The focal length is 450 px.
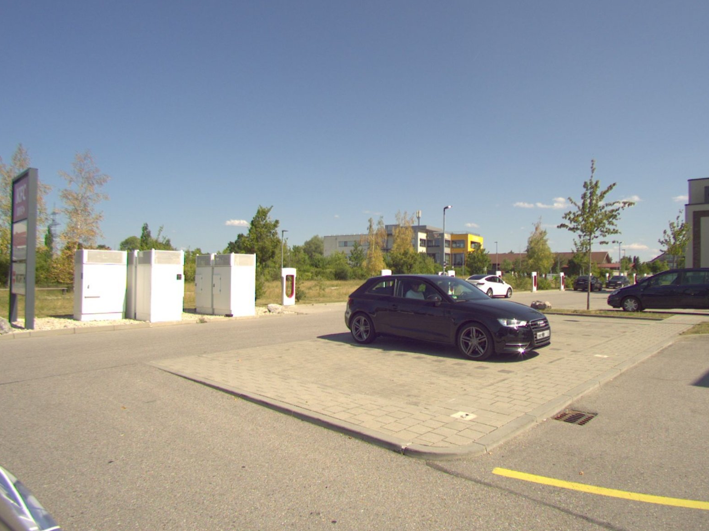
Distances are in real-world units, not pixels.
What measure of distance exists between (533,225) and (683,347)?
216 ft

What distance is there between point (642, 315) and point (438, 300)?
10.4 metres

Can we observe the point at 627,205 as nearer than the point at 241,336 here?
No

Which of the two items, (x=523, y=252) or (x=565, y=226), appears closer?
(x=565, y=226)

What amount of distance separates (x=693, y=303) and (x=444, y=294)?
37.3 feet

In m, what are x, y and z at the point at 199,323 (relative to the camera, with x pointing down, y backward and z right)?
(1.90, -15.51, -5.19)

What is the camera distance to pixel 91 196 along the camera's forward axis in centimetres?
3124

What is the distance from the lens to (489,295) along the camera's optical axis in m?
8.98

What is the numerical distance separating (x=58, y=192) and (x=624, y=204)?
32.6 m

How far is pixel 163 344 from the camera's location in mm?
9877

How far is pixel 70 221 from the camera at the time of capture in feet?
101

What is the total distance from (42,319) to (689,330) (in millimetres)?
19353

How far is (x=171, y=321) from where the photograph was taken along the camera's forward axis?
591 inches

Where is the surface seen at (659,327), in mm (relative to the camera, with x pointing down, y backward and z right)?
(1550, -11338, 7841)

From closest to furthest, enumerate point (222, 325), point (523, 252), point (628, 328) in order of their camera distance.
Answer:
point (628, 328) < point (222, 325) < point (523, 252)

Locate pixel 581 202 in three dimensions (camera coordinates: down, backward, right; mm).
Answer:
(-2279, -16495, 8454)

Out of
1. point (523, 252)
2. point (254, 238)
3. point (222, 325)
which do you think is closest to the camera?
point (222, 325)

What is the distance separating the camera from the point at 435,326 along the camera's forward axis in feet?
26.4

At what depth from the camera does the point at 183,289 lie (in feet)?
50.5

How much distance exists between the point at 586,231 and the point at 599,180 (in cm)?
184

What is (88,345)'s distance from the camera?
33.1ft

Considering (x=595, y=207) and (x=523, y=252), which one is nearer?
(x=595, y=207)

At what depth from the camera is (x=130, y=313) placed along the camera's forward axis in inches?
621
